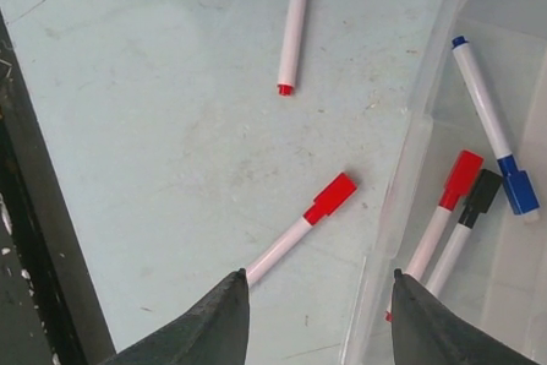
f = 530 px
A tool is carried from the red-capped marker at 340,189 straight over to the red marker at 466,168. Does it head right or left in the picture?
Right.
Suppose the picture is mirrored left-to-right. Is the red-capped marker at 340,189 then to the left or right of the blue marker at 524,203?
Right.
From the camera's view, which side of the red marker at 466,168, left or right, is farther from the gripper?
Right.
